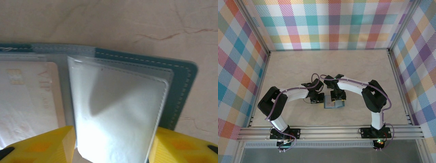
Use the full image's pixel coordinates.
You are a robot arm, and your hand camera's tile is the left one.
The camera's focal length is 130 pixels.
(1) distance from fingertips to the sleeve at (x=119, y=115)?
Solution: My estimate: 17 millimetres.
